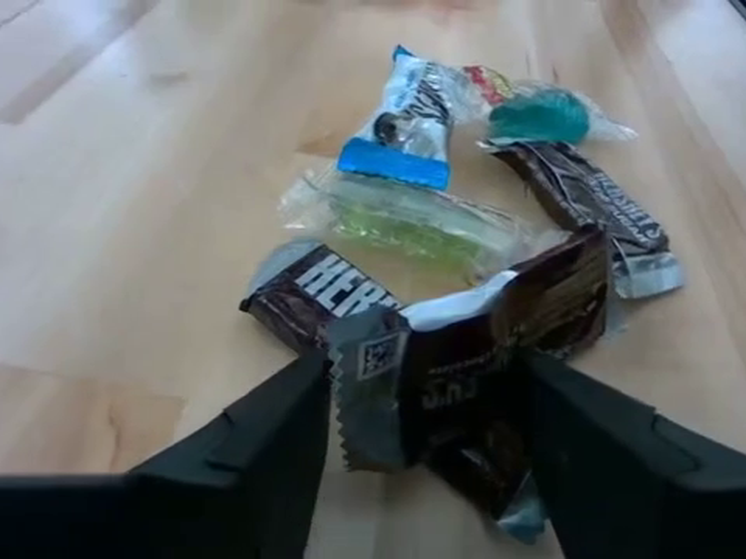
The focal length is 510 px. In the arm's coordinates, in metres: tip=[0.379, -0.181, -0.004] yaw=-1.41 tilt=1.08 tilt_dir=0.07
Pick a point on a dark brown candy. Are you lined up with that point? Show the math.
Dark brown candy: pixel (499, 336)
Spot straight below the gripper: (423, 372)
Gap right in the picture ≈ 0.009 m
Gap up in the picture ≈ -0.005 m (measured in the arm's xy plane; from this camera angle, the point appears above the landing spot)
Picture right, in the arm's axes = (cos(yaw), sin(yaw)) = (cos(-1.41), sin(-1.41)) = (0.160, -0.987)
Picture up, in the arm's axes = (-sin(yaw), cos(yaw)) = (0.987, 0.160)
Move = gap right × picture right + gap up × picture up = 0.009 × (0.160, -0.987) + (-0.005) × (0.987, 0.160) = (-0.003, -0.010) m
Target = tip + move = (0.379, -0.181) + (-0.003, -0.010) = (0.376, -0.191) m
Distance to move = √((-0.003)² + (-0.010)²) = 0.010 m
Lined up (within 0.02 m)? 0.010 < 0.02, so yes
